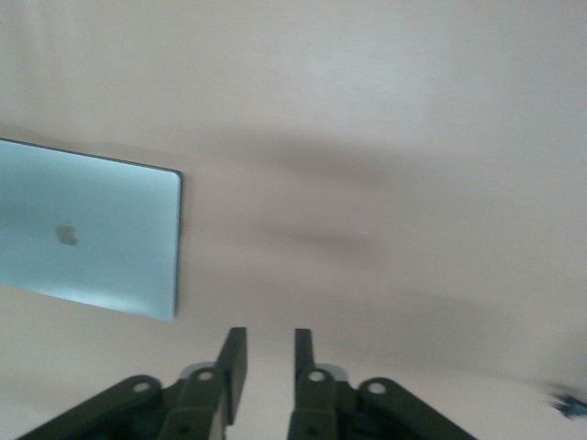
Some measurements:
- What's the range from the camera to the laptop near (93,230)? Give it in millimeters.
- 459 mm
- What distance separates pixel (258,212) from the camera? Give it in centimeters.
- 43.2 cm
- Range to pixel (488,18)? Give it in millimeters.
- 342 mm
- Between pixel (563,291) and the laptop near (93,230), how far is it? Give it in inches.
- 23.1 in
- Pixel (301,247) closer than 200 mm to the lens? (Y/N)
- N
